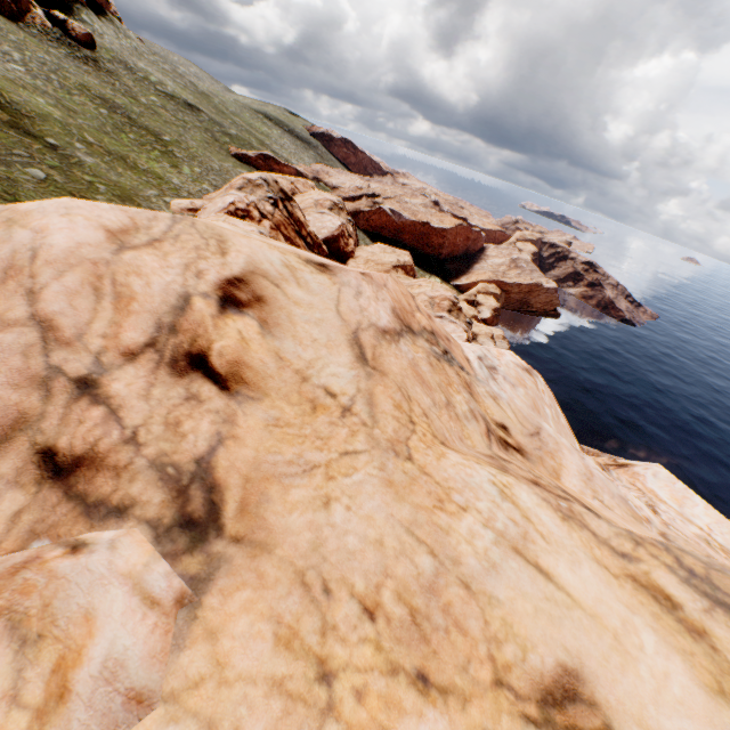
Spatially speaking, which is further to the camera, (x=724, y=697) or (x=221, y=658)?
(x=724, y=697)

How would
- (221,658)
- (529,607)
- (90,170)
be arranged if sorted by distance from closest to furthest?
(221,658) → (529,607) → (90,170)

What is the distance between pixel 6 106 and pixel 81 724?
1943 inches

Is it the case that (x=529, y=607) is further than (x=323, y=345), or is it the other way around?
(x=323, y=345)

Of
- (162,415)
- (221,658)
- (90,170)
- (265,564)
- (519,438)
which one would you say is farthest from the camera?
(90,170)

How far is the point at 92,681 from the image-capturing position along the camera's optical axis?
2.45m

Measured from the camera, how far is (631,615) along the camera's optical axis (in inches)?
195

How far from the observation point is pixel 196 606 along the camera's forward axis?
3.02 metres

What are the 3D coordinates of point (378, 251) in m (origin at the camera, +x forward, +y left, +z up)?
(62.38, -2.24, 19.39)

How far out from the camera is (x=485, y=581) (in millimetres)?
4453

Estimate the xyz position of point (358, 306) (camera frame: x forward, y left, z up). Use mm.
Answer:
(7781, 134, 1252)

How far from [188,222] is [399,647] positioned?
6.95 meters

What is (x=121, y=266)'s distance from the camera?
17.1ft

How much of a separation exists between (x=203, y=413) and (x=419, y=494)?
3.11 meters

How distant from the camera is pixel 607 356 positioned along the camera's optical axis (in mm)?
74250

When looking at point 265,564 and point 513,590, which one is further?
point 513,590

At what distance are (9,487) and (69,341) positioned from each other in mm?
1750

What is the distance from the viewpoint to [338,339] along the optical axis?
6.77 m

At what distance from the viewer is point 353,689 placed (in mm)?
3047

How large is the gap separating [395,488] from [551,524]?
2.80 m

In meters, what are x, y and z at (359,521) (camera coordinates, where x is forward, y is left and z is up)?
(4.44, 0.06, -1.91)

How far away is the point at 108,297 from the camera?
15.8 feet

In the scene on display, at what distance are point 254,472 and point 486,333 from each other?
194 feet
